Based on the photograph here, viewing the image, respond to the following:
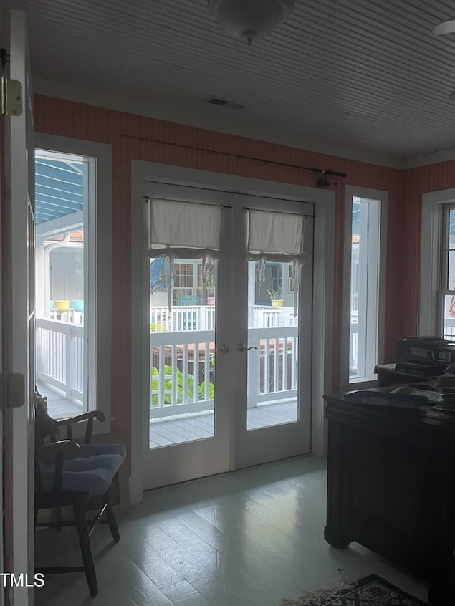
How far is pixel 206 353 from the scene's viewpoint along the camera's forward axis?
402cm

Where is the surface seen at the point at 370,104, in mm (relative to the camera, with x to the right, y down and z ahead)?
(970, -1346, 3482)

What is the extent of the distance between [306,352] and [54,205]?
279cm

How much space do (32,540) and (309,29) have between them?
2484 millimetres

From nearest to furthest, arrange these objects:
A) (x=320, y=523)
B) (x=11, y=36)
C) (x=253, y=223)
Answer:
(x=11, y=36)
(x=320, y=523)
(x=253, y=223)

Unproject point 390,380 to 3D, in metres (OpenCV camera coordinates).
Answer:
(1.33, 0.64, 4.21)

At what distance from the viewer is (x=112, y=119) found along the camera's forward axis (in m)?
3.38

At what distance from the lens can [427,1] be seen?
7.29 ft

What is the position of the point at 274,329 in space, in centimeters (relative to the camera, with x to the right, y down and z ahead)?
(39, 23, 436)

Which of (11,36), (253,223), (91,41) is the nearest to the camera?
(11,36)

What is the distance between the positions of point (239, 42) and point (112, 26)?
0.63 metres

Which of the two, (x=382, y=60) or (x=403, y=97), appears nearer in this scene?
(x=382, y=60)

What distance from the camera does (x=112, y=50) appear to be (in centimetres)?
270

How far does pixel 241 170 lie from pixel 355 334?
2010mm

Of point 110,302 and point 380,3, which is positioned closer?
point 380,3

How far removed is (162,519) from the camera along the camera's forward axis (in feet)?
10.7

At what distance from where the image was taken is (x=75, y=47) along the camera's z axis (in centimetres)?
268

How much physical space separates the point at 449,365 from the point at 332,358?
3.59 feet

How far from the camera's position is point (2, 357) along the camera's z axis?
4.87 ft

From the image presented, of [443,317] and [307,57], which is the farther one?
[443,317]

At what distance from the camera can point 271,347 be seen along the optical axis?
4.36 m

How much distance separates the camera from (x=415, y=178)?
4.88 m

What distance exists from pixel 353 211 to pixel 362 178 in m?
0.37
